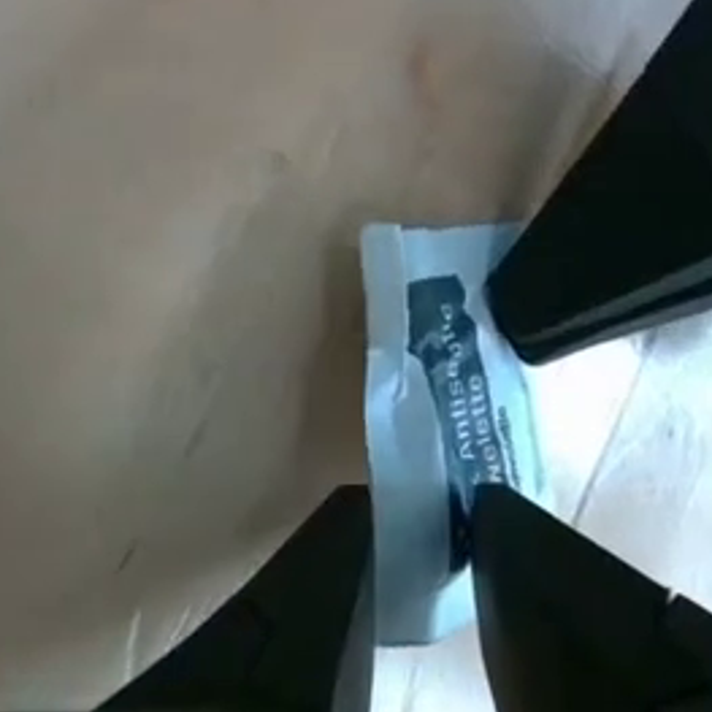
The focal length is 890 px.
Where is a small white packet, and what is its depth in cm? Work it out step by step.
Position in the image: (445, 399)
Opposite edges: (445, 227), (466, 624)
Apparent size = √((466 - 445)² + (624 - 227)²) = 398 px
Physical size ≈ 5.3 cm
Distance from the camera = focal length · physical size / apparent size = 890 · 5.3 / 398 = 11.9 cm
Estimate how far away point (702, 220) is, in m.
0.11
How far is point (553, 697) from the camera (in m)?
0.08
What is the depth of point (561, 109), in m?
0.14
